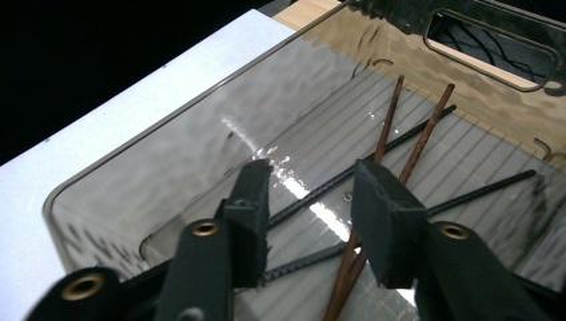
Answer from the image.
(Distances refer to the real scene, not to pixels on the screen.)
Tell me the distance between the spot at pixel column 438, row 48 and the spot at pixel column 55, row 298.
Around 25.7 centimetres.
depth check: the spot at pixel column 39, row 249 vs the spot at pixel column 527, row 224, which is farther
The spot at pixel column 39, row 249.
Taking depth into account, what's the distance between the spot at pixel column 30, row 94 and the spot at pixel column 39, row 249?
Around 21.0 centimetres.
